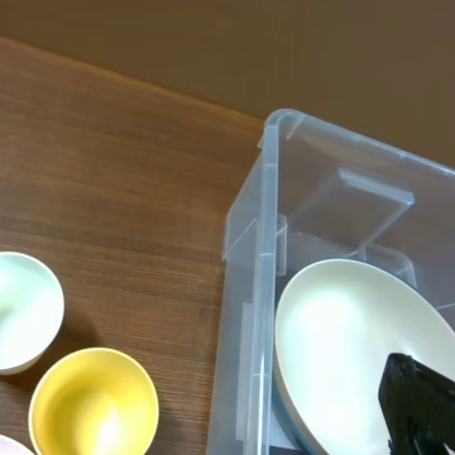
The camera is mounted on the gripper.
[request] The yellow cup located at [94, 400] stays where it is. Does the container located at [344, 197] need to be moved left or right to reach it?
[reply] left
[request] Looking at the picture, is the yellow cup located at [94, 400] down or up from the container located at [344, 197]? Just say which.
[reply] down
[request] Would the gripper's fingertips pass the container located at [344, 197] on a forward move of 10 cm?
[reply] No
